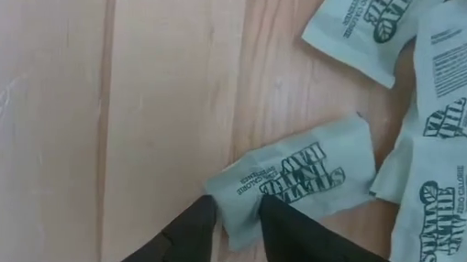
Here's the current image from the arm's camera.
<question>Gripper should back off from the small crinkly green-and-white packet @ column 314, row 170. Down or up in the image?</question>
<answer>down</answer>
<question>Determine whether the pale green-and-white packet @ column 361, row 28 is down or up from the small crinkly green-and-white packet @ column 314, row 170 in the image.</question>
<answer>up</answer>
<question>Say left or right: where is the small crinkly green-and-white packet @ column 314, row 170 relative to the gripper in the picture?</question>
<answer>right</answer>
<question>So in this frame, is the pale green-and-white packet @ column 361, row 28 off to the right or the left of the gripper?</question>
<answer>right</answer>
